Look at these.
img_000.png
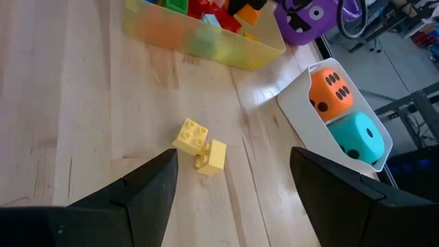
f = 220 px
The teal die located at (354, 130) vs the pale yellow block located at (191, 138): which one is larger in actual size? teal die
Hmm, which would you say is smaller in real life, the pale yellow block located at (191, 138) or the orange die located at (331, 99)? pale yellow block
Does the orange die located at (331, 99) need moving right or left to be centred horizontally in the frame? left
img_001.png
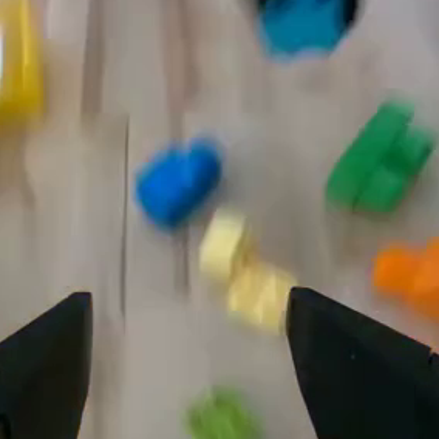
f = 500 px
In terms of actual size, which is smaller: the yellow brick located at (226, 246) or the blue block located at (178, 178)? yellow brick
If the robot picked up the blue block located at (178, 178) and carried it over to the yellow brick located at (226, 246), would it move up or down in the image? down
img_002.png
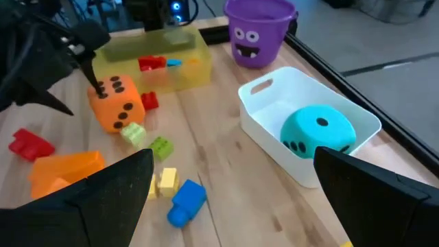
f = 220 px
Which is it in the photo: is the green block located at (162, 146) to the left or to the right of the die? left
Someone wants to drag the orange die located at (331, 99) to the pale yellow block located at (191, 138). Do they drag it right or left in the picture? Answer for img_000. left
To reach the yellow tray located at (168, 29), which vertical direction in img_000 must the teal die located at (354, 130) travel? up
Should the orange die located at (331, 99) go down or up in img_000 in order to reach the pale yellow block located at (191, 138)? down
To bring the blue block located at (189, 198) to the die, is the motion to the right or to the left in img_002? right
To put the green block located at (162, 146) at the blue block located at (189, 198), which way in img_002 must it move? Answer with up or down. down
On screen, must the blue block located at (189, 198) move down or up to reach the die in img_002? up
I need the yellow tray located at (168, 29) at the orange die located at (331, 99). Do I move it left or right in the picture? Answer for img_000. right
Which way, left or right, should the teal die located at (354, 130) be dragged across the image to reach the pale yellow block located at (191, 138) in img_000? left
